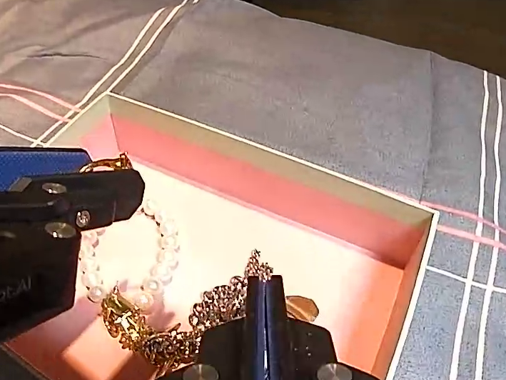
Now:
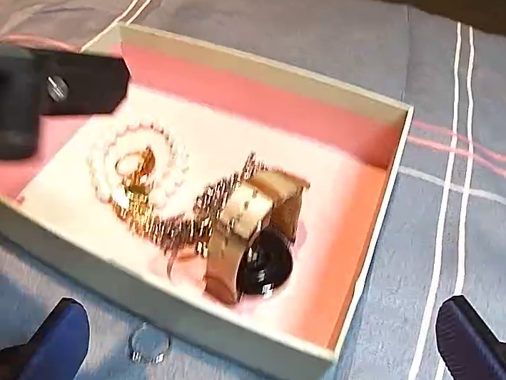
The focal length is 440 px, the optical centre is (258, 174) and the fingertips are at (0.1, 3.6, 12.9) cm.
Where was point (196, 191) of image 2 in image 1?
[191, 297]
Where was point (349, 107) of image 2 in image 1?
[369, 206]
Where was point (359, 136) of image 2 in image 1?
[378, 235]
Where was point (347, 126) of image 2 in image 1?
[366, 225]
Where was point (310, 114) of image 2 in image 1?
[325, 209]
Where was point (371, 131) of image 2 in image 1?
[392, 232]
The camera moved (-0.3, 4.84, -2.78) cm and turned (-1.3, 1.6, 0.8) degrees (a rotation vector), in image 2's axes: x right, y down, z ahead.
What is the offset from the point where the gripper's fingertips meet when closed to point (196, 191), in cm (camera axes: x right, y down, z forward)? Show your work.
In image 1: (191, 297)
Lens distortion: small
With the camera's turn undone = (191, 297) rotated by (1.3, -1.6, -0.8) degrees = (180, 288)
Parallax in y = 288 − 191 = 97 px
Pixels from centre = 288 − 174 = 114 px
Depth = (focal length × move down − pixels from centre × move ahead) / parallax = (440 × 4.84 − 114 × (-2.78)) / 97 = (2129.6 − (-316.92)) / 97 = 2446.52 / 97 = 25.2 cm
Right of the camera = (x − centre x) × depth / focal length = (196 − 258) × 25.2 / 440 = -3.6 cm
Down from the camera = (y − centre y) × depth / focal length = (191 − 174) × 25.2 / 440 = 1.0 cm
Offset = (right, down, depth) − fingertips = (-3.6, 1.0, 25.2) − (0.1, 3.6, 12.9) = (-3.7, -2.6, 12.3) cm
Between the fingers? no
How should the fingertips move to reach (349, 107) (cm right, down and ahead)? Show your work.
In image 1: (369, 206)
Lens distortion: small
With the camera's turn undone = (369, 206) rotated by (1.3, -1.6, -0.8) degrees = (356, 194)
Parallax in y = 194 − 107 = 87 px
Pixels from centre = 194 − 174 = 20 px
Depth = (focal length × move down − pixels from centre × move ahead) / parallax = (440 × 4.84 − 20 × (-2.78)) / 87 = (2129.6 − (-55.6)) / 87 = 2185.2 / 87 = 25.1 cm
Right of the camera = (x − centre x) × depth / focal length = (349 − 258) × 25.1 / 440 = 5.2 cm
Down from the camera = (y − centre y) × depth / focal length = (107 − 174) × 25.1 / 440 = -3.8 cm
Offset = (right, down, depth) − fingertips = (5.2, -3.8, 25.1) − (0.1, 3.6, 12.9) = (5.1, -7.4, 12.2) cm
Between the fingers? no
